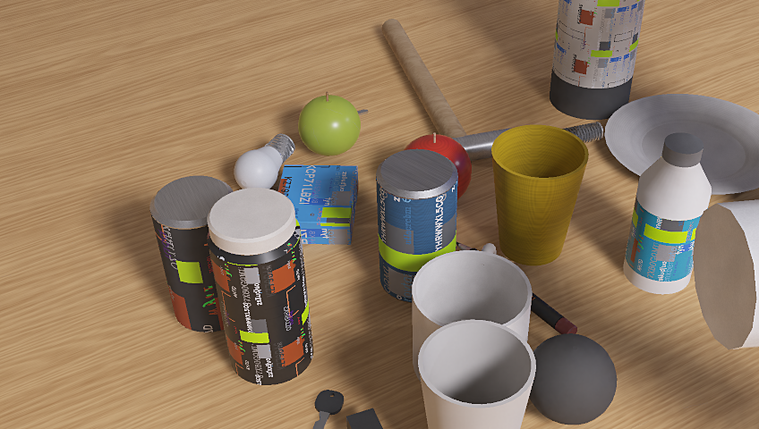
For this image, determine the depth of the jar at (260, 284).
A. 2.67 m
B. 0.66 m
C. 5.38 m
D. 1.32 m
Answer: B
Looking at this photo, what's the depth of the box at (322, 201)?
A. 0.87 m
B. 1.30 m
Answer: A
Assess if the point at (686, 321) is at a larger distance from the camera than the bulb at (263, 163).
A. Yes
B. No
Answer: B
Please tell me the depth of the can at (189, 248) as seen from the camera.
A. 1.32 m
B. 2.44 m
C. 0.71 m
D. 4.51 m
Answer: C
